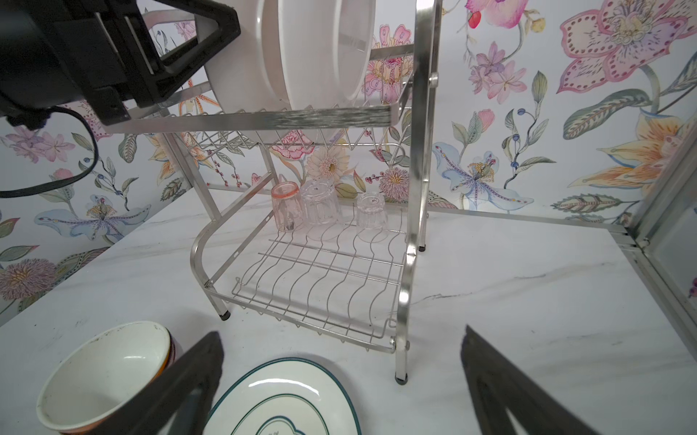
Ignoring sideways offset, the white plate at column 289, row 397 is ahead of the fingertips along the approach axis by 0.12 meters.
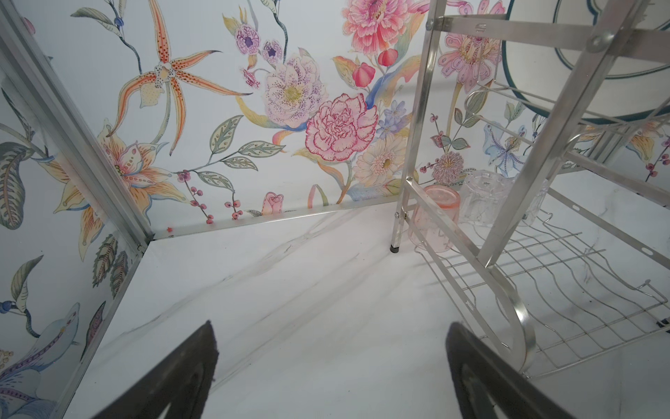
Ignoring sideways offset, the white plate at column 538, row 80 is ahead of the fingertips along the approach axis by 0.19 meters.
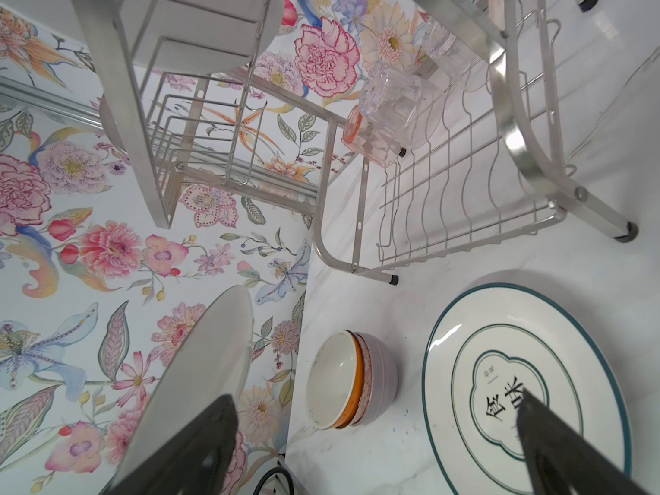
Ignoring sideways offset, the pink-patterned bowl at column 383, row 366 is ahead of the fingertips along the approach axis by 0.21 meters.
